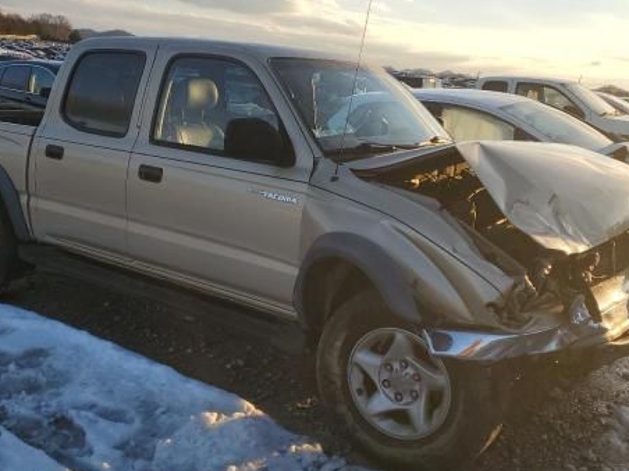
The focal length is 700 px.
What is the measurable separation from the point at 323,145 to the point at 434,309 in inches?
44.6

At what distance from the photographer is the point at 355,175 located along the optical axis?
354cm

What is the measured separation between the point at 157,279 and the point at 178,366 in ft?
1.84

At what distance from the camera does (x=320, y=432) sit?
3.72 metres

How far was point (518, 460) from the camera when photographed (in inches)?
141

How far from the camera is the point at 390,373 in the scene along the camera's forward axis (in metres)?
3.37

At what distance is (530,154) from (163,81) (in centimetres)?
221

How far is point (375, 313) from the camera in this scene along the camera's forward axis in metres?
3.34

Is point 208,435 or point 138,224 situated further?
point 138,224

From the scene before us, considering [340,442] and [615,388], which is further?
[615,388]

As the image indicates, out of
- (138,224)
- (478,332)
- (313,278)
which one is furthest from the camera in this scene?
(138,224)

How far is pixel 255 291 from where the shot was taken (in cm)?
385

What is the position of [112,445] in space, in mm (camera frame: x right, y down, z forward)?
(-978, 1015, 3335)

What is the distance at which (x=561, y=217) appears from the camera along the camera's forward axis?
10.6 feet

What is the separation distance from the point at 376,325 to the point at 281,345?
24.2 inches

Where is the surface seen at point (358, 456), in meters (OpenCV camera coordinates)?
(0.22, 1.10, 3.50)

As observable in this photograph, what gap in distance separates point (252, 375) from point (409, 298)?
5.17ft

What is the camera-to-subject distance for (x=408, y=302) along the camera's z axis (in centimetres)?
311

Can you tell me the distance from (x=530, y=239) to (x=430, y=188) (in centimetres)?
64

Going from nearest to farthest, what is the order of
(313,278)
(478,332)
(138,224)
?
(478,332)
(313,278)
(138,224)

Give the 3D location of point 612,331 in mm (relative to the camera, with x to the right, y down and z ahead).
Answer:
(1366, 441, 3289)

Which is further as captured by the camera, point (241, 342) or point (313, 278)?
point (241, 342)

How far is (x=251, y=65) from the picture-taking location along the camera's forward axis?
4002mm
